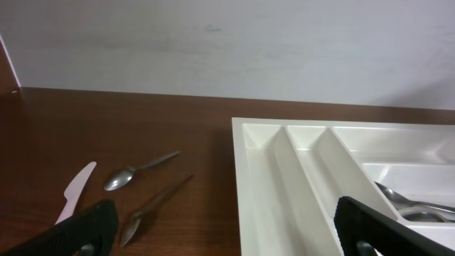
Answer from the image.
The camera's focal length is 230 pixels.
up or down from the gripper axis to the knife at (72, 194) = Down.
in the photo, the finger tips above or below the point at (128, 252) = Above.
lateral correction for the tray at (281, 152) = Right by 9.2 cm.
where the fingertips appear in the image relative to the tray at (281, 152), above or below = Below.
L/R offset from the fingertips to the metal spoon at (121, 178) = Left by 15.1 cm.
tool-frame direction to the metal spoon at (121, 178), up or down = Down.
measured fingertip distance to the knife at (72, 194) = 30.6 cm.
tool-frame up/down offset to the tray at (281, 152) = Down by 14.0 cm.
